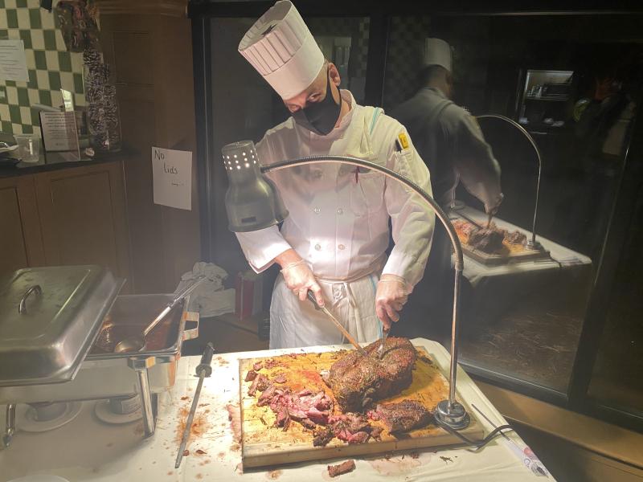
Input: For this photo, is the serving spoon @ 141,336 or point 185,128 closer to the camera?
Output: The serving spoon @ 141,336 is closer.
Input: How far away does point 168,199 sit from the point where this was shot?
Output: Roughly 2.24 m.
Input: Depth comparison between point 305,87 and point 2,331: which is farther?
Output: Point 305,87 is the more distant one.
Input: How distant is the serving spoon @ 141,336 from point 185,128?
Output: roughly 0.92 m
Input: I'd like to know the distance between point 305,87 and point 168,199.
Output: ~0.81 m
